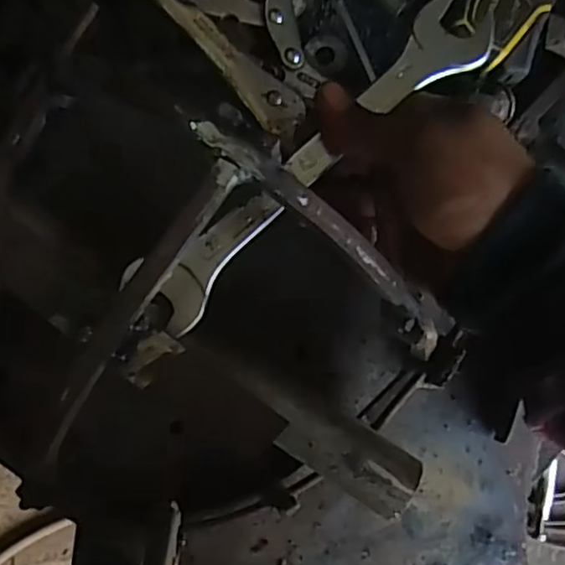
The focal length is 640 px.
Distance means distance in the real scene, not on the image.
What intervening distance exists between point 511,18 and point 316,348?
8.83 inches

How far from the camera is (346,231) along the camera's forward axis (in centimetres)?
24.8

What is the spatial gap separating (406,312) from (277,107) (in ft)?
0.483

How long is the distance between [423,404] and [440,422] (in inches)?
0.53

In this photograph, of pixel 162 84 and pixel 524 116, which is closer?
pixel 162 84

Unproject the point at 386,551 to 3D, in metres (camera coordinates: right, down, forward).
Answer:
(0.056, 0.144, 0.342)

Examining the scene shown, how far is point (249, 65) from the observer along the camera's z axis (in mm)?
350

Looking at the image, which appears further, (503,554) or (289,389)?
(503,554)

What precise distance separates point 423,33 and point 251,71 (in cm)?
9.9

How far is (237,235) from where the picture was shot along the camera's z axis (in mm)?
287

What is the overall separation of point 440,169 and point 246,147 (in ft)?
0.244

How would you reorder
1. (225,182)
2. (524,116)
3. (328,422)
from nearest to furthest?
(225,182) < (328,422) < (524,116)

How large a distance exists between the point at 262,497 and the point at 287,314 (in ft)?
0.317

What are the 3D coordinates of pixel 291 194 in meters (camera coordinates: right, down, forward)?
(0.003, -0.033, 0.240)

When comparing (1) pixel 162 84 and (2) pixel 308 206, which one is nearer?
(2) pixel 308 206

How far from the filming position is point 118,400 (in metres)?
0.318

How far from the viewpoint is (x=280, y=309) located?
349 millimetres

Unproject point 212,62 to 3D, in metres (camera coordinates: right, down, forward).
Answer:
(-0.038, -0.119, 0.346)

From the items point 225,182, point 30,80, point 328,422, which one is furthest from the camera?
point 30,80

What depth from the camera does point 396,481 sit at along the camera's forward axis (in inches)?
11.60

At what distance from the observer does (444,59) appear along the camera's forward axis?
0.974ft

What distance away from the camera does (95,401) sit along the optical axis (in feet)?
1.058

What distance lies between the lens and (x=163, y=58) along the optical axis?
1.140 feet
